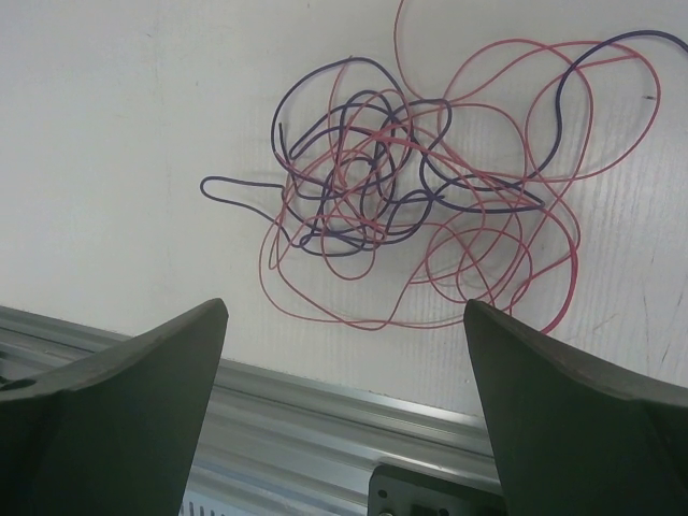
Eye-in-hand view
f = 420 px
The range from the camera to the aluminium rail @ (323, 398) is 293 mm.
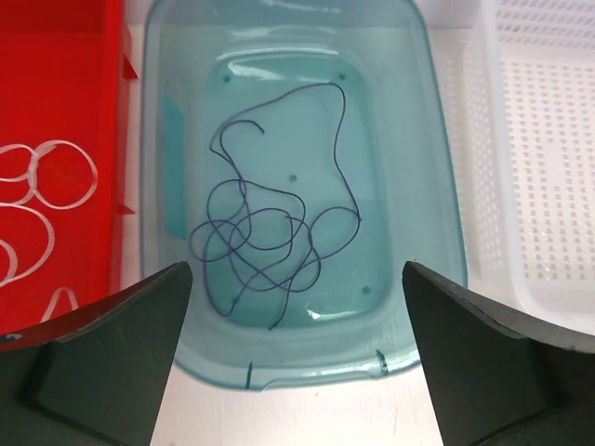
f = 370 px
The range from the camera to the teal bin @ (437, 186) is 311 mm.
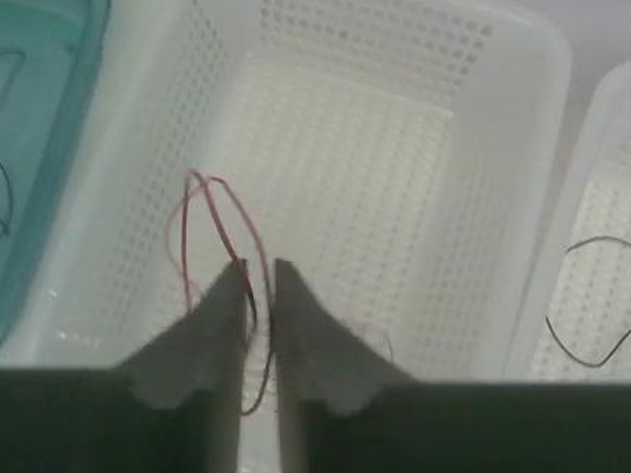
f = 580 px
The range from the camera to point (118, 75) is 464 mm.
